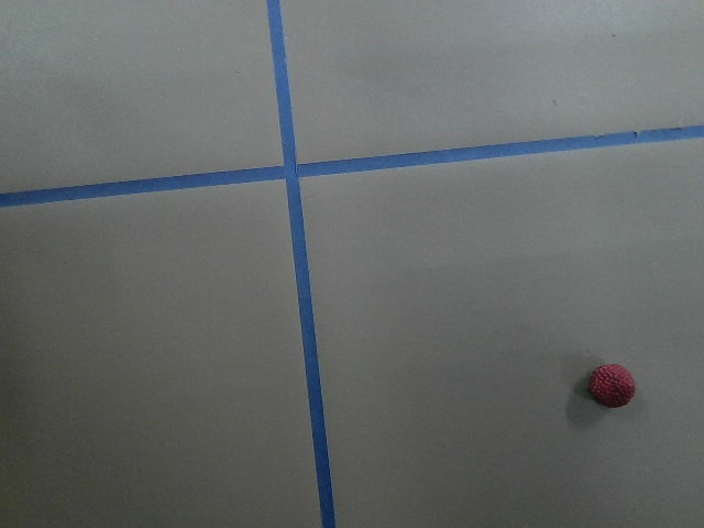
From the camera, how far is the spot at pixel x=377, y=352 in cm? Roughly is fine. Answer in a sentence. The spot at pixel x=377, y=352 has a depth from the camera of 37 cm.
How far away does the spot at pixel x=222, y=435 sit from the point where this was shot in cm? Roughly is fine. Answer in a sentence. Relative to the camera, the spot at pixel x=222, y=435 sits at a depth of 37 cm.
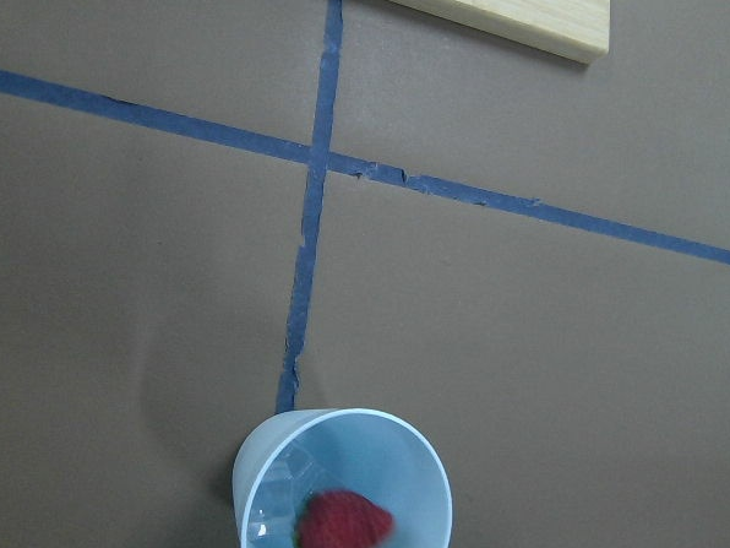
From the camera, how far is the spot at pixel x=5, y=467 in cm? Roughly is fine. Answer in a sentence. The spot at pixel x=5, y=467 has a depth from the camera of 23 cm.
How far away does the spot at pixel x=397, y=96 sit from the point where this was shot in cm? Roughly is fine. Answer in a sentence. Relative to the camera, the spot at pixel x=397, y=96 sits at a depth of 31 cm.
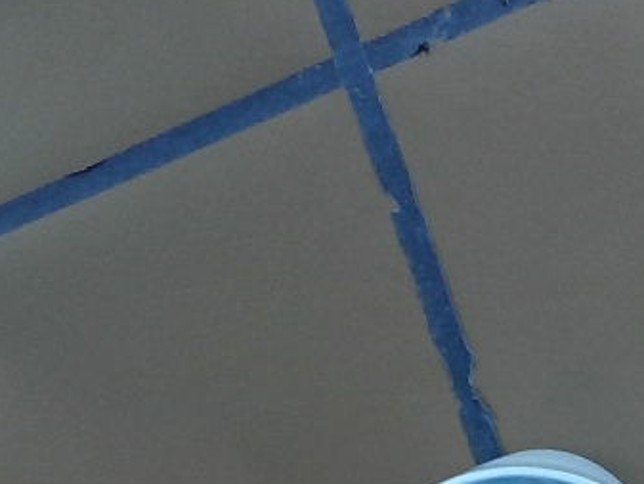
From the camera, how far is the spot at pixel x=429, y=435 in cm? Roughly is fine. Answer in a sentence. The spot at pixel x=429, y=435 has a depth from the camera of 26 cm.
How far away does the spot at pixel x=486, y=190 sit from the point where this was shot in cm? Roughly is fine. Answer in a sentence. Relative to the camera, the spot at pixel x=486, y=190 sits at a depth of 26 cm.
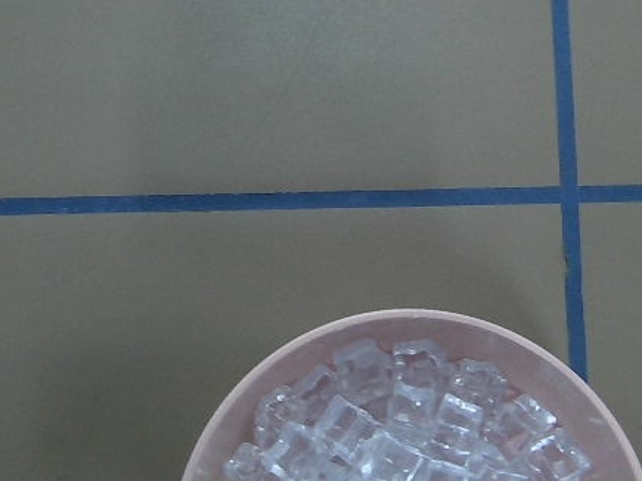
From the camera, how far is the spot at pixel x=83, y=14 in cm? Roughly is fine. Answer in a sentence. The spot at pixel x=83, y=14 has a depth from the camera of 40 cm.
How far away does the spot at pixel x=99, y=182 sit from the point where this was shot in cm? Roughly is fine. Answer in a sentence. Relative to the camera, the spot at pixel x=99, y=182 sits at a depth of 39 cm.
